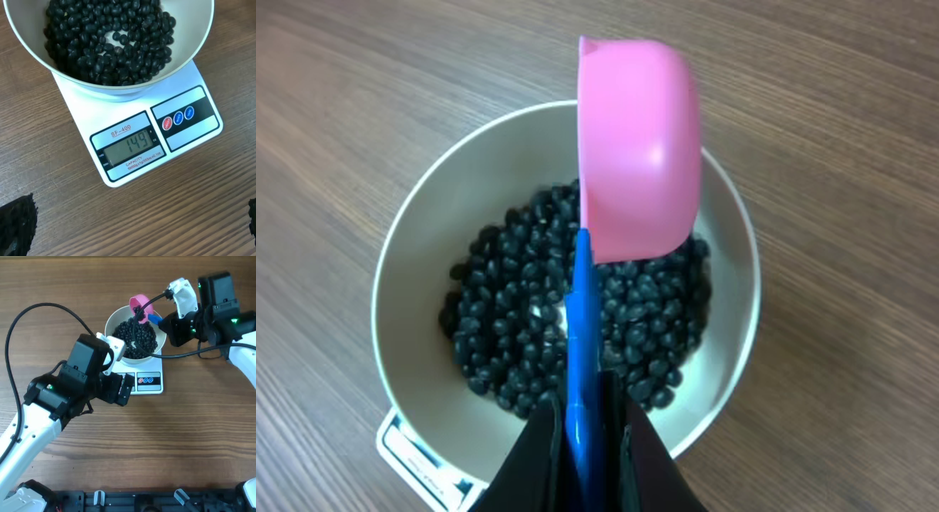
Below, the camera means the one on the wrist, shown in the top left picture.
<question>Fingertips: closer than 8 cm to the scale seen at <83, 107>?</question>
<answer>No.</answer>
